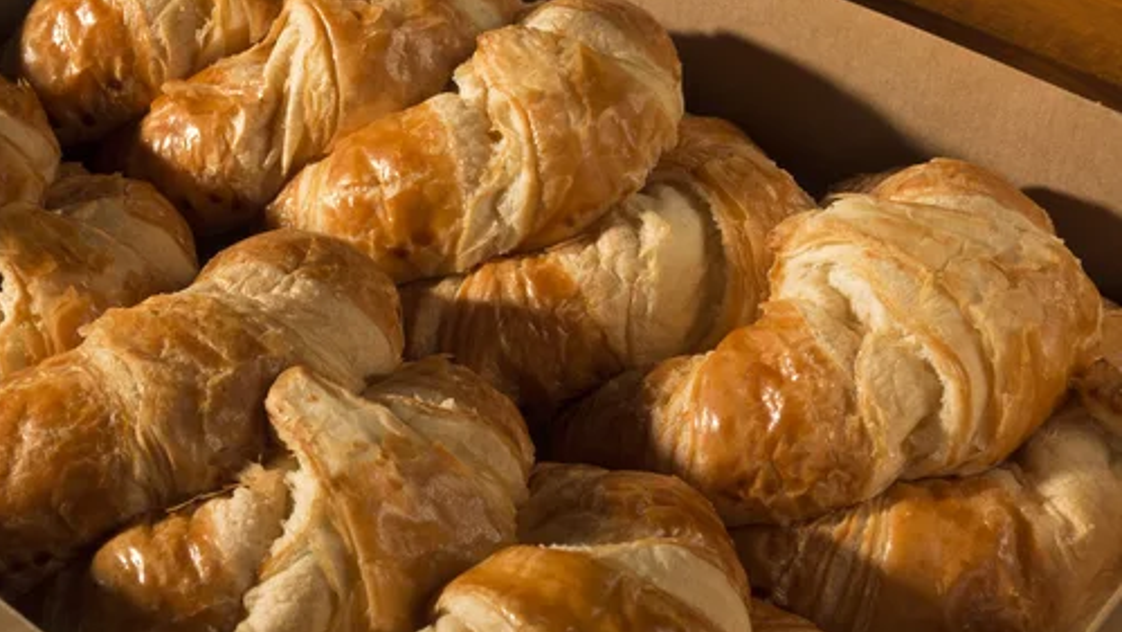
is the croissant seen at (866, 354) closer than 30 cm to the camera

no

